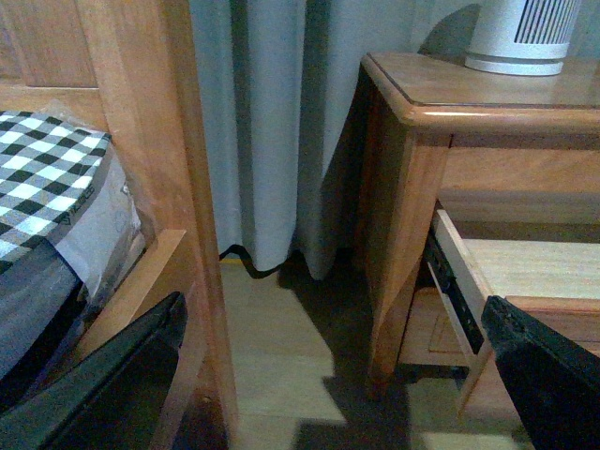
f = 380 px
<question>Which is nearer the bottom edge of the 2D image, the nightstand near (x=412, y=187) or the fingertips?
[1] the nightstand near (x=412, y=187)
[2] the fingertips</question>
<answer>2</answer>
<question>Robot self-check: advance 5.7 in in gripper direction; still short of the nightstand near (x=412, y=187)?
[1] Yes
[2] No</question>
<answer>1</answer>
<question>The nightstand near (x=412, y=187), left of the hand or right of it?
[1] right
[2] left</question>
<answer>1</answer>
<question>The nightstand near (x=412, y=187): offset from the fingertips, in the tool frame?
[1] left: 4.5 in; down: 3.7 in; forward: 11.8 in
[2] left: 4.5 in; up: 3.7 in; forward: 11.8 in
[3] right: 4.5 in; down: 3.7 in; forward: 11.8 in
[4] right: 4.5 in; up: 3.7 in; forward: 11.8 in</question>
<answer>3</answer>
